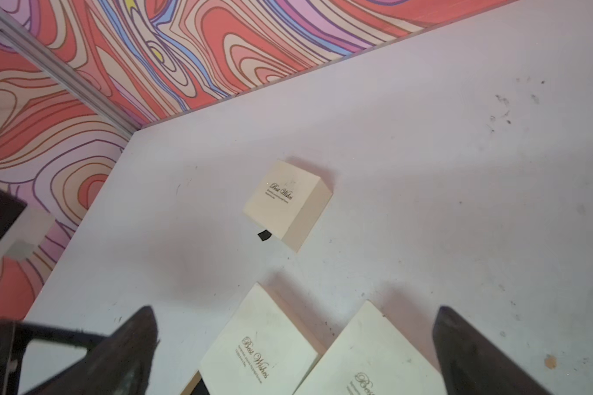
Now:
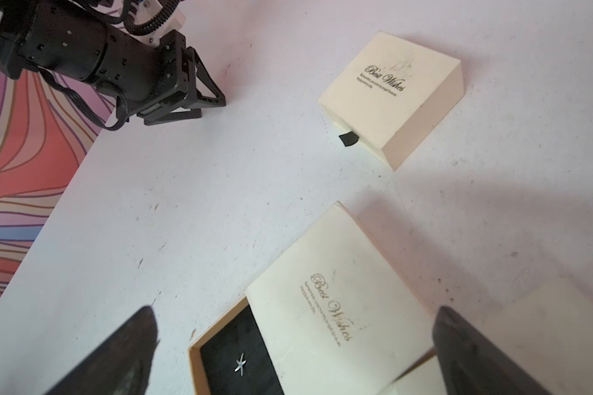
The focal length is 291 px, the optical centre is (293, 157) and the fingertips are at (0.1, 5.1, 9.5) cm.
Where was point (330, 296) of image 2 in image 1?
[255, 350]
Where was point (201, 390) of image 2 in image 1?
out of view
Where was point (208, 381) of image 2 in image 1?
out of view
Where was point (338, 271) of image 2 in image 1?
[258, 331]
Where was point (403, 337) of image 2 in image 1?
[297, 363]
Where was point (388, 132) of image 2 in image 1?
[284, 228]
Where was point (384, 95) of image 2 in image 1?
[282, 203]
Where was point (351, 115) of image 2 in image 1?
[262, 219]
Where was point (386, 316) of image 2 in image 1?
[287, 353]
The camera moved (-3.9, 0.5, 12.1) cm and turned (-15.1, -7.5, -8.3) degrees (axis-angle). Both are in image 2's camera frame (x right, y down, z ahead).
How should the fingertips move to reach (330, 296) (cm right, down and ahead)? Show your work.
In image 1: (255, 350)
Lens distortion: small
With the camera's turn undone = (255, 350) rotated by (15.1, 7.5, 8.3) degrees = (277, 249)
Disparity in x = 277 - 330 = -53 px
Pixels from centre = 277 - 293 = -16 px
Depth = (focal length * move right - pixels from centre * move ahead) / disparity = (291 * (-3.9) - (-16) * 12.1) / (-53) = (-1134.9 - (-193.6)) / (-53) = -941.3 / (-53) = 17.8 cm
Right of the camera ≈ 2.2 cm
Down from the camera ≈ 7.9 cm
Offset = (right, down, depth) - fingertips = (2.2, 7.9, 17.8) - (0.1, 5.1, 9.5) = (2.1, 2.8, 8.3) cm
If I closed now, would that point be between the fingertips? no
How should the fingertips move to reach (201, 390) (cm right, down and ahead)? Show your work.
In image 1: out of view, so can't triangulate
Depth by eye ≈ 20.8 cm
Right of the camera ≈ -6.6 cm
Down from the camera ≈ 15.6 cm
Offset = (right, down, depth) - fingertips = (-6.6, 15.6, 20.8) - (0.1, 5.1, 9.5) = (-6.7, 10.5, 11.3) cm
If I closed now, would that point be between the fingertips? no
